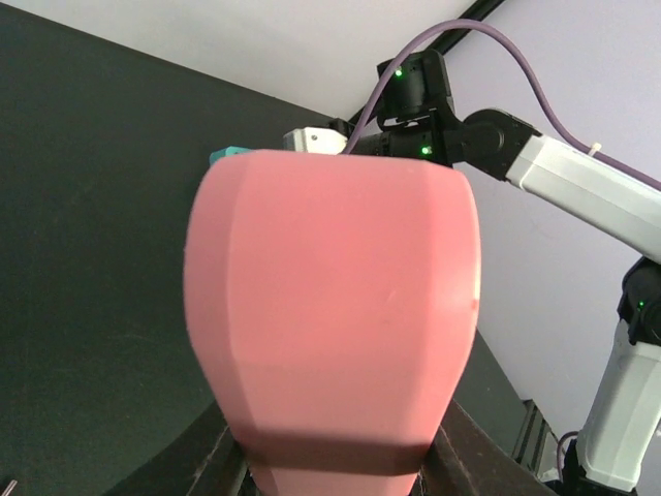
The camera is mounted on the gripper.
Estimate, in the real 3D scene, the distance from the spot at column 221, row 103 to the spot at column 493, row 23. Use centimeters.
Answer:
59.1 cm
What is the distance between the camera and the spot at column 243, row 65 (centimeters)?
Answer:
65.3 cm
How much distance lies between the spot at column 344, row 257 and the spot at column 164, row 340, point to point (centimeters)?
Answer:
31.2 cm
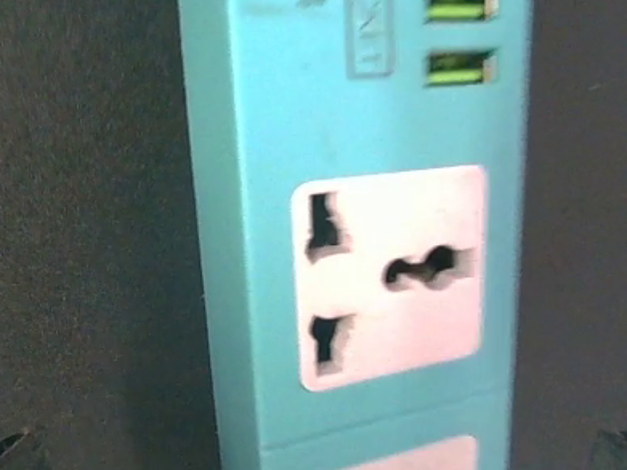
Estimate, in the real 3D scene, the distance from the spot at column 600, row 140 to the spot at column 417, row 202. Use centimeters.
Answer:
7.6 cm
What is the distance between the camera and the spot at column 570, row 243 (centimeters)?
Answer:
15.3 cm
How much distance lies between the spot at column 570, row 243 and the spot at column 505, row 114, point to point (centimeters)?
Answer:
6.6 cm
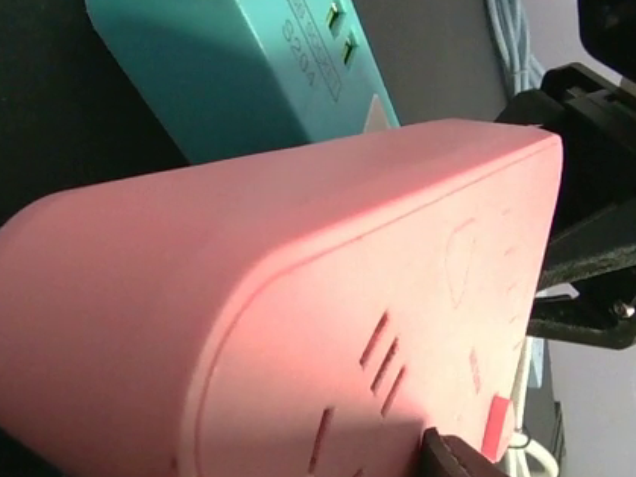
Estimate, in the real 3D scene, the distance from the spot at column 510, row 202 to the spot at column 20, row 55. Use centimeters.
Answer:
8.9 cm
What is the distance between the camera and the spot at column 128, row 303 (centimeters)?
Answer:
5.0 cm
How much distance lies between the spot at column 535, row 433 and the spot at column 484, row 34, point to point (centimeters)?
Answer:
37.5 cm
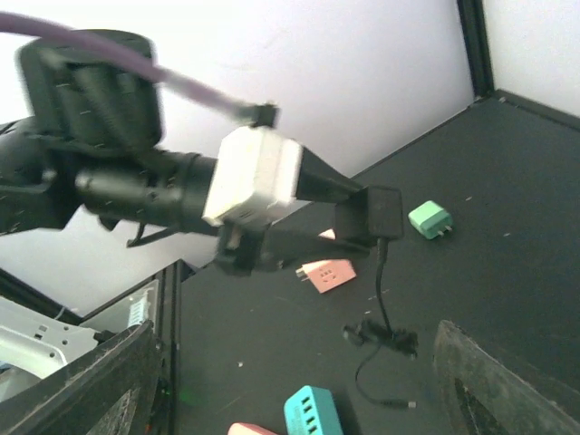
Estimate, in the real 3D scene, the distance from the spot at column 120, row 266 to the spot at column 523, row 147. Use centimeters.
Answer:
79.4 cm
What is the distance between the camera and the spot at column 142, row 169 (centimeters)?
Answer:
23.6 cm
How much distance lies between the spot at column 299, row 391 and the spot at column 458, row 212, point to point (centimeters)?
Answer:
33.1 cm
